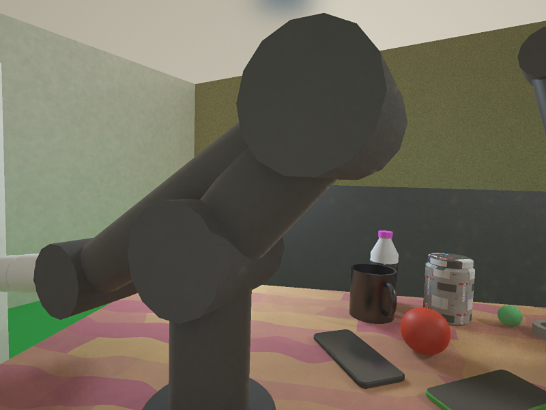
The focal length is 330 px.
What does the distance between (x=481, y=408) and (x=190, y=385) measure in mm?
341

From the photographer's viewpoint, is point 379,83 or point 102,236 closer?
point 379,83

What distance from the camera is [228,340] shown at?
0.987ft

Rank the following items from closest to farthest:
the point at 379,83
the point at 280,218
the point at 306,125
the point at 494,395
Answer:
the point at 379,83, the point at 306,125, the point at 280,218, the point at 494,395

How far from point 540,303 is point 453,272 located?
2.080 ft

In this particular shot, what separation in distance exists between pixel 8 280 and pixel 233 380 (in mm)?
426

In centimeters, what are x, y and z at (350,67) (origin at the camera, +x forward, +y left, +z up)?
(20.1, -4.7, 8.3)

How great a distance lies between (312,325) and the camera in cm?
62.2

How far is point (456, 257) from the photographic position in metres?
0.660

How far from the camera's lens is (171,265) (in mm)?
278

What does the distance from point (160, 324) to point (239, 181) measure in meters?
0.456

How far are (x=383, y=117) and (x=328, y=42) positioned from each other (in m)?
0.058

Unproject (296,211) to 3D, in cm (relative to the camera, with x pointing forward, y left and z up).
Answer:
(27.1, -1.9, -0.5)

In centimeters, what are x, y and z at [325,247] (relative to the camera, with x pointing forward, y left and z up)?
(110.7, -17.6, -14.2)

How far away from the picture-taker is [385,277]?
0.633 m

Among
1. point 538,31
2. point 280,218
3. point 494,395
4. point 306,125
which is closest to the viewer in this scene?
point 306,125

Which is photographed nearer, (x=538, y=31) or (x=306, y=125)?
(x=306, y=125)

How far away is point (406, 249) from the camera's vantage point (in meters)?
1.066

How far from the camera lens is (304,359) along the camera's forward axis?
50.1 centimetres

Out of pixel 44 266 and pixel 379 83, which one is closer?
pixel 379 83

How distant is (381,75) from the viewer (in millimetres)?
193

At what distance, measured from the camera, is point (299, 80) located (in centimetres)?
21.7

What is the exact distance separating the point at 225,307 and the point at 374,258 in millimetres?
509
